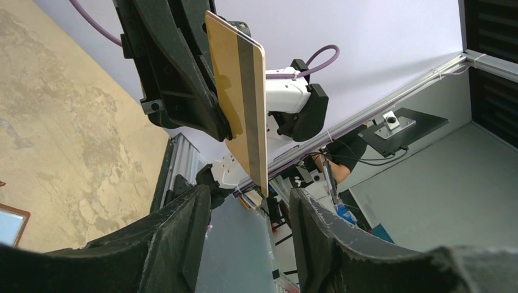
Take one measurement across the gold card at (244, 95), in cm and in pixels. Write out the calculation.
Actual span ≈ 8.2 cm
Edge pixels: (232, 26), (260, 188)
Span in pixels = sqrt((260 - 232)^2 + (188 - 26)^2) = 164 px
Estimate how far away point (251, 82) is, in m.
0.11
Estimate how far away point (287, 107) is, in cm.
41.1
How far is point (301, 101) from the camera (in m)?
0.41
